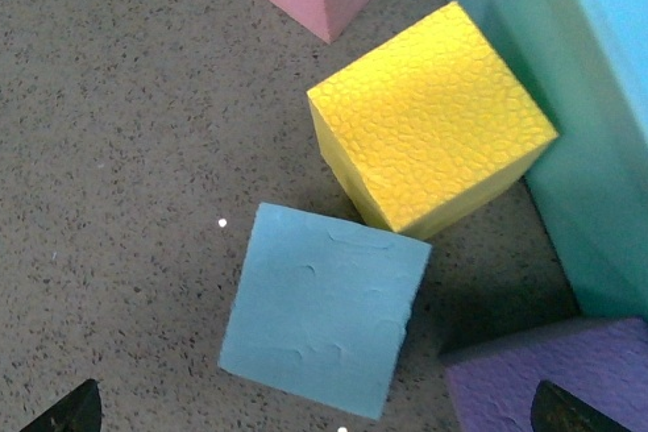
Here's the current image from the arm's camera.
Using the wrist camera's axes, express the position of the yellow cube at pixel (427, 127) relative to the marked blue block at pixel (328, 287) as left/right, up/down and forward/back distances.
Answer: right 3.1cm, up 5.1cm, back 0.7cm
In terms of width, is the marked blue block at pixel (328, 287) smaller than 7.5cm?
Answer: yes
